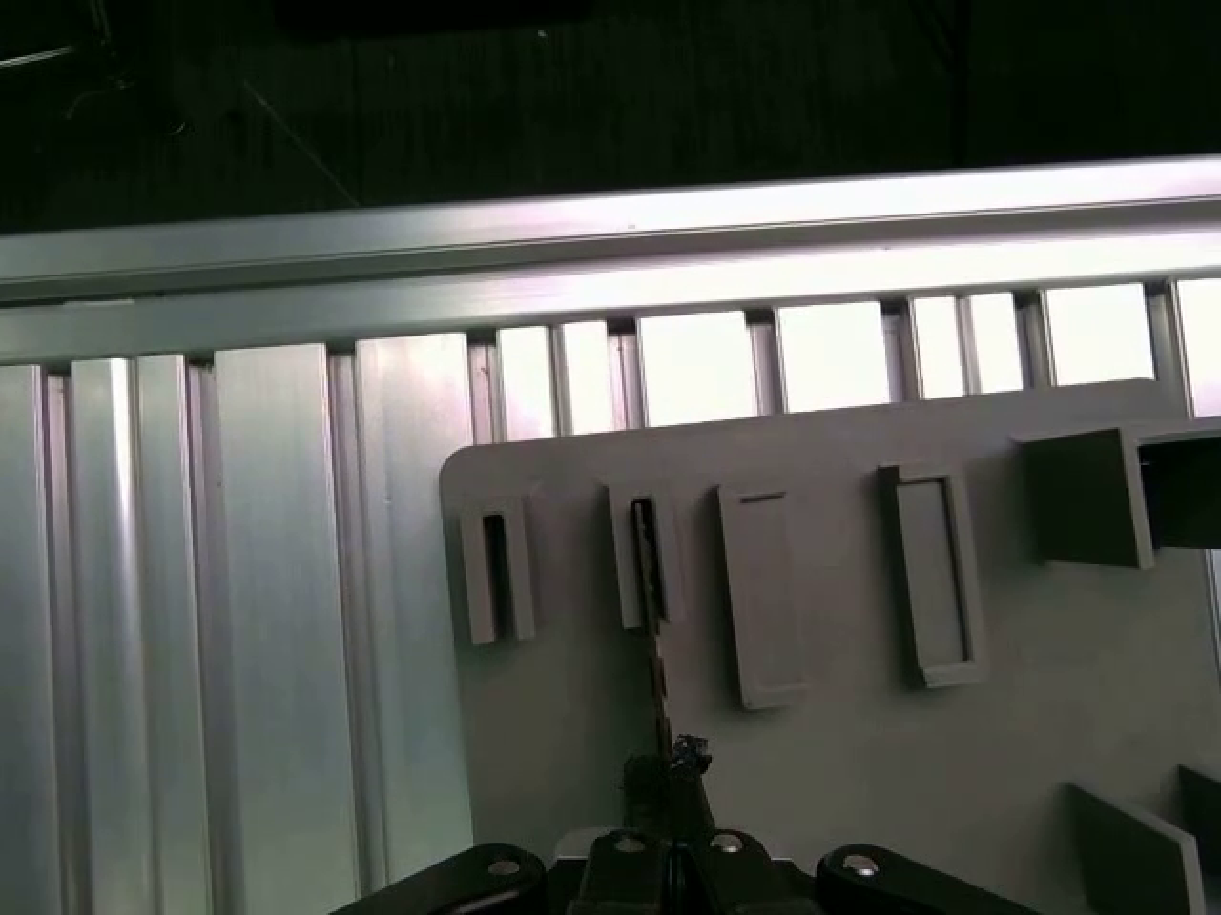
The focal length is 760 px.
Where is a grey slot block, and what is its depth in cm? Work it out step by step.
Location: (930, 538)
Endpoints: (921, 466), (949, 684)
Span in the image = √((949 - 921)² + (684 - 466)²) = 220 px
Real span ≈ 5.6 cm
Distance = focal length · real span / span in the image = 760 · 5.6 / 220 = 19.3 cm
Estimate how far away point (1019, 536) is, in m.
0.208
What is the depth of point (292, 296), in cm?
21.1
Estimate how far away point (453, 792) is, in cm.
20.2
